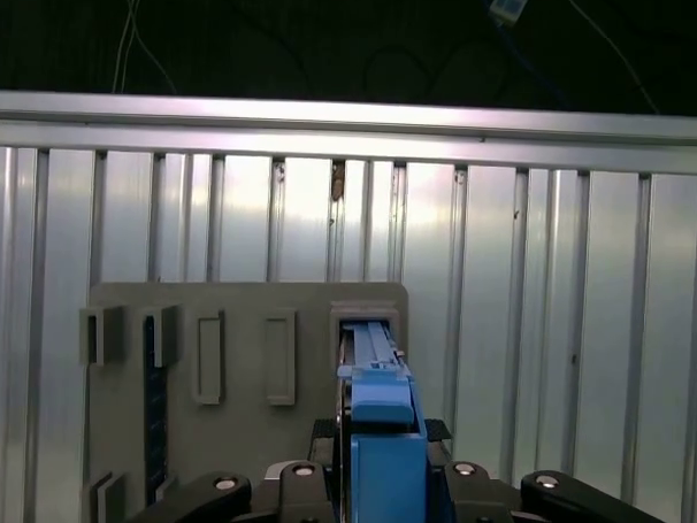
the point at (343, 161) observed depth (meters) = 0.30
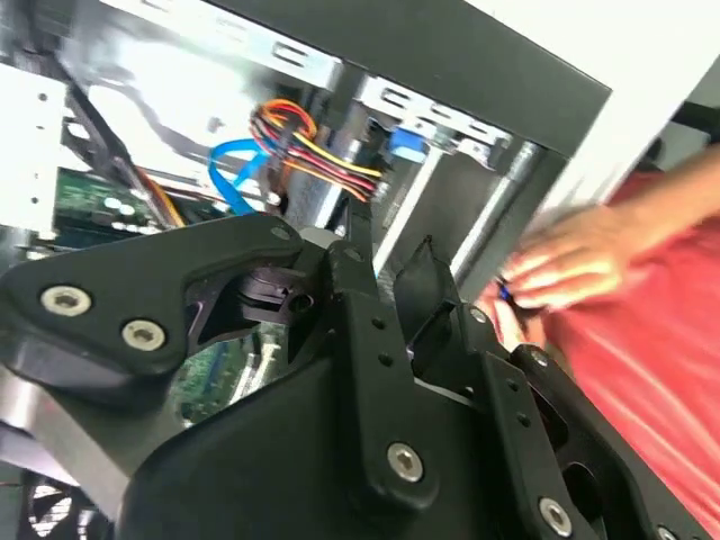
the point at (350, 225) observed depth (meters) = 0.14
